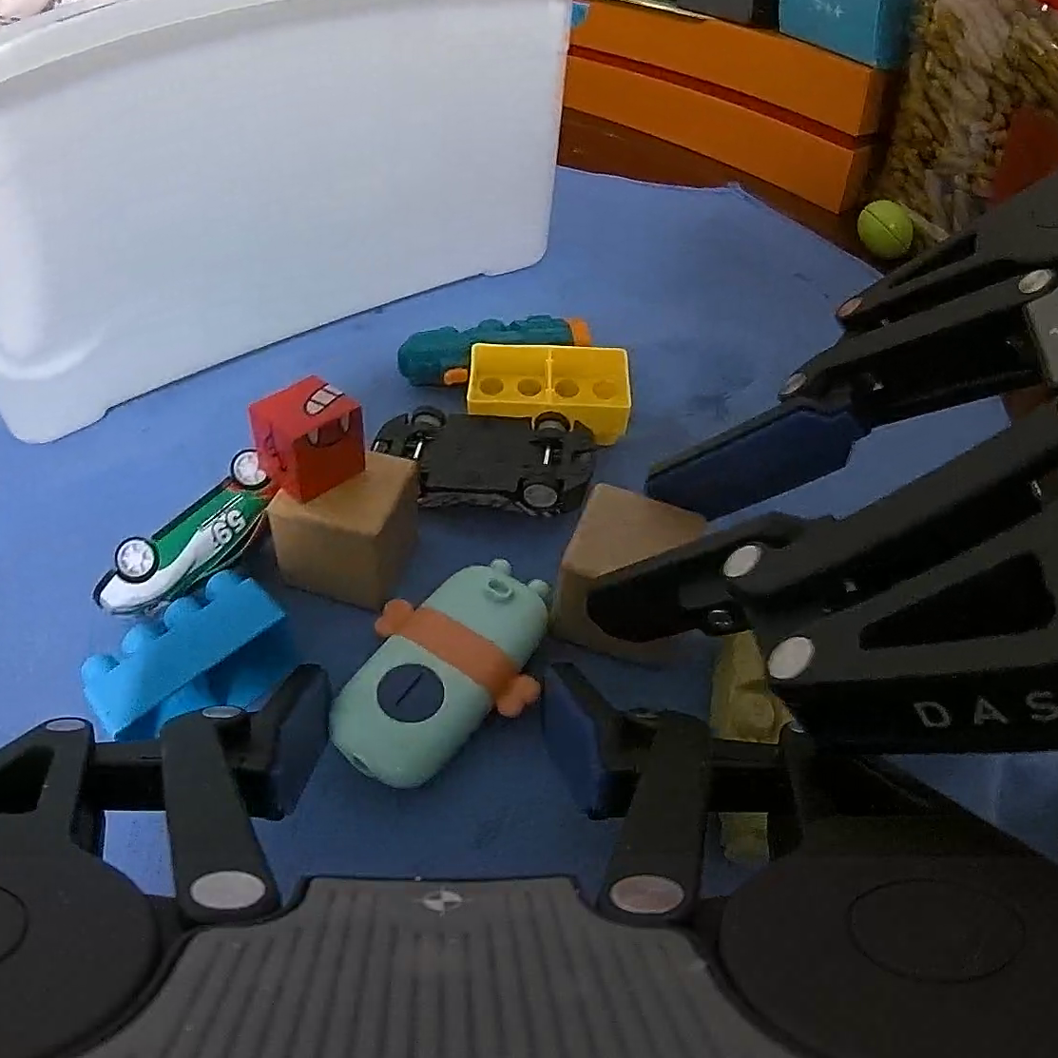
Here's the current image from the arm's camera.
Is the yellow brick at (550,388) farther from the camera than the red cube at (308,440), or is it the other way around? Tell me briefly.
The yellow brick sits farther back.
Is the blue brick at (189,654) farther from the camera than the small green ball at (885,226), or is it the other way around? Tell me briefly.
The small green ball sits farther back.
Is the mint-green capsule toy at (436,663) farther from the camera than the teal toy at (493,340), or is it the other way around? Tell me briefly.
The teal toy sits farther back.
the depth at the black car at (493,464) (centimeters)? No need to be exact. Tell me briefly.
20 cm from the camera.
how wide the red cube at (308,440) is (centimeters)? No need to be exact. Tell me briefly.
3 cm, roughly.
Depth to the white container at (246,160), please. In centimeters, please. No need to be exact. Tell me briefly.
Around 20 cm.
